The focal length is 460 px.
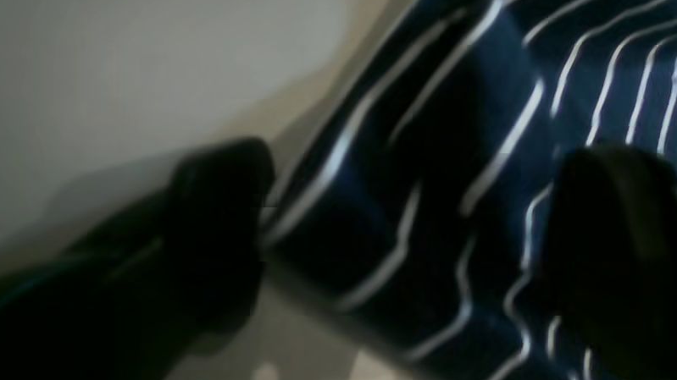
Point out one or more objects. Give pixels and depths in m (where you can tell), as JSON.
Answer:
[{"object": "t-shirt", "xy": [463, 137]}, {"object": "bare table", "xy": [41, 9], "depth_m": 0.094}]

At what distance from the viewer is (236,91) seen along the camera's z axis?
4.11 inches

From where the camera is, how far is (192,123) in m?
0.10

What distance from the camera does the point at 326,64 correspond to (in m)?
0.11

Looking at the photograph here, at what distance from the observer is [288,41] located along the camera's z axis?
0.362 feet

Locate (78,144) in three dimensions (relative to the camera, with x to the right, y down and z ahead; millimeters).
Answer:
(-46, -8, 92)

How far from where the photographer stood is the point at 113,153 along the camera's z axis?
0.09 meters

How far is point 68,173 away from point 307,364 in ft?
0.19

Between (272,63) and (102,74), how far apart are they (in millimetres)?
32

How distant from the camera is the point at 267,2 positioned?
11.0 centimetres

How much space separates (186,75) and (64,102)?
2.1 cm

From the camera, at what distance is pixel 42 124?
0.09 metres

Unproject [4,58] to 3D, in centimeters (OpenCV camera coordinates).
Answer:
(-5.7, -2.3, 9.1)

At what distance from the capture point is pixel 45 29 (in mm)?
93
